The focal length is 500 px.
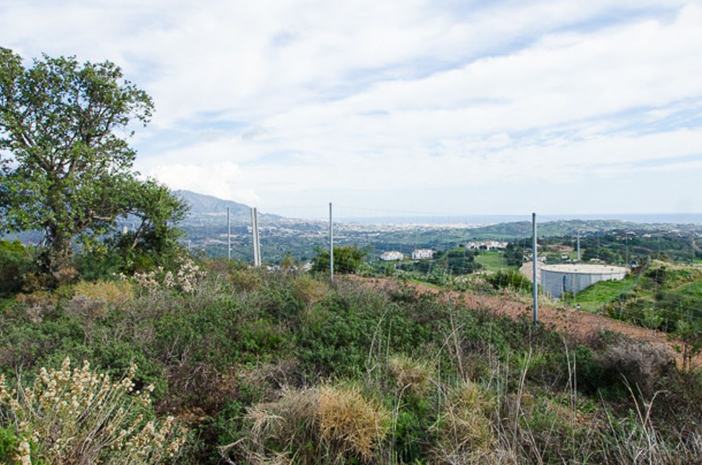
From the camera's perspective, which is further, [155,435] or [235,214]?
[235,214]

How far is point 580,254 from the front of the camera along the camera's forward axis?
9486mm

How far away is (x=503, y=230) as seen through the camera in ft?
43.6

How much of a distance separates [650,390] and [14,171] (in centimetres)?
1083

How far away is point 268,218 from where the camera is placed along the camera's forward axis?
16.9 meters

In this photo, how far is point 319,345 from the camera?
5.73m

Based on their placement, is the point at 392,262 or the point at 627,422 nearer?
the point at 627,422

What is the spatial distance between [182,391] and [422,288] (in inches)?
269

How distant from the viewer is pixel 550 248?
9.35m

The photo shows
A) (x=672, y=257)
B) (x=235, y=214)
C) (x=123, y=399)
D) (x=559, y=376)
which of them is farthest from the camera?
(x=235, y=214)

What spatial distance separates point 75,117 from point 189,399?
842cm

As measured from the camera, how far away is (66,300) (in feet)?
28.2

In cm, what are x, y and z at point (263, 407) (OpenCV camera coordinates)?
(-67, 131, 397)

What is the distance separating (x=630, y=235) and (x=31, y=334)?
8.73m

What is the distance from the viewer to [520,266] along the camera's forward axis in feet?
38.4

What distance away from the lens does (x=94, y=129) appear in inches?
424

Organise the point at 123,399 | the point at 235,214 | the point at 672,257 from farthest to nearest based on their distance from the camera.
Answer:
the point at 235,214
the point at 672,257
the point at 123,399

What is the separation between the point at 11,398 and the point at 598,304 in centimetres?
964

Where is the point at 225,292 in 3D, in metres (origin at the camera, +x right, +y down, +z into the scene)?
(-2.27, 1.05, 9.21)

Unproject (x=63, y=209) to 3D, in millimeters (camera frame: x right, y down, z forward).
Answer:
(-5694, -476, 9872)

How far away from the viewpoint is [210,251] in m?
17.1

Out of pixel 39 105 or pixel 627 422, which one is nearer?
pixel 627 422

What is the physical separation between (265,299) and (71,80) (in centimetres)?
656
